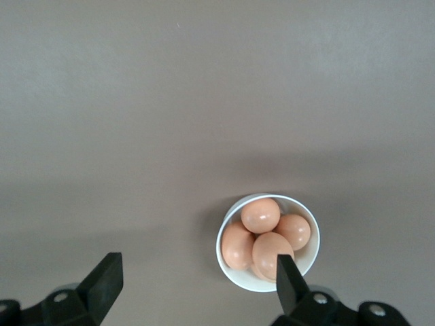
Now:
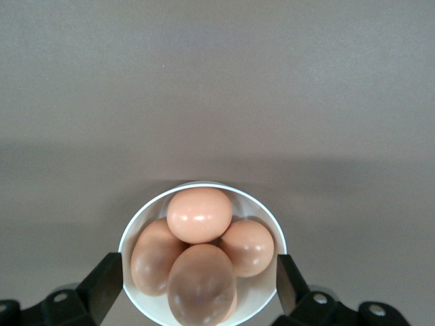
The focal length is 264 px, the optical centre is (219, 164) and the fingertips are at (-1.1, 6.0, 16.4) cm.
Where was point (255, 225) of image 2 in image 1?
[296, 216]
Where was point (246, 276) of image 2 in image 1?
[296, 249]
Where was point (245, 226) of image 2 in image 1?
[289, 218]
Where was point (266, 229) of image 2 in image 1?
[304, 218]
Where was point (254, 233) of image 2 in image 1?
[296, 221]
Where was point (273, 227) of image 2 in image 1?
[308, 216]
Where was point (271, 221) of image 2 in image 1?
[306, 212]
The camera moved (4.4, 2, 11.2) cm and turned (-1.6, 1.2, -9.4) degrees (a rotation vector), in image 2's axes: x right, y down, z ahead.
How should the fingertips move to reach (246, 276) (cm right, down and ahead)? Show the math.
Same point in image 1: (296, 249)
Lens distortion: small
Without the rotation = (296, 249) rotated by (1.6, -1.2, 9.4) degrees = (275, 251)
Shift in x = 275 - 246 = 29 px
Pixels from centre = 275 - 219 = 56 px
Depth = (focal length * move right - pixels from centre * move ahead) / shift = (264 * 4.4 - 56 * 11.2) / 29 = (1161.6 - 627.2) / 29 = 534.4 / 29 = 18.4 cm
Right of the camera = (x - centre x) * depth / focal length = (246 - 219) * 18.4 / 264 = 1.9 cm
Down from the camera = (y - centre y) * depth / focal length = (276 - 164) * 18.4 / 264 = 7.8 cm
From the fingertips = (right, down, depth) - fingertips = (1.9, 7.8, 18.4) - (-1.1, 6.0, 16.4) = (3.0, 1.8, 2.0) cm
Between the fingers? no
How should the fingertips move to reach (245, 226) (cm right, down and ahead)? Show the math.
Same point in image 1: (289, 218)
Lens distortion: small
Without the rotation = (289, 218) rotated by (1.6, -1.2, 9.4) degrees = (274, 220)
Shift in x = 274 - 245 = 29 px
Pixels from centre = 274 - 219 = 55 px
Depth = (focal length * move right - pixels from centre * move ahead) / shift = (264 * 4.4 - 55 * 11.2) / 29 = (1161.6 - 616) / 29 = 545.6 / 29 = 18.8 cm
Right of the camera = (x - centre x) * depth / focal length = (245 - 219) * 18.8 / 264 = 1.9 cm
Down from the camera = (y - centre y) * depth / focal length = (226 - 164) * 18.8 / 264 = 4.4 cm
From the fingertips = (right, down, depth) - fingertips = (1.9, 4.4, 18.8) - (-1.1, 6.0, 16.4) = (3.0, -1.6, 2.4) cm
Between the fingers? no
